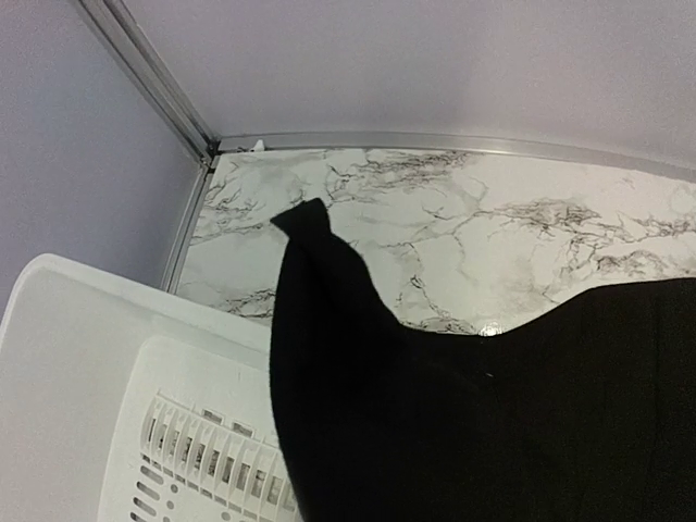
the surface at <260, 132> distance from viewpoint: 43.8 centimeters
spatial distance the surface at <175, 150> to the surface at <644, 432>: 57.9 centimeters
depth difference (the surface at <302, 81> farther than the surface at <644, 432>): 14.7 centimeters
excess range of the surface at <175, 150> relative to the surface at <233, 484>: 16.1 centimeters
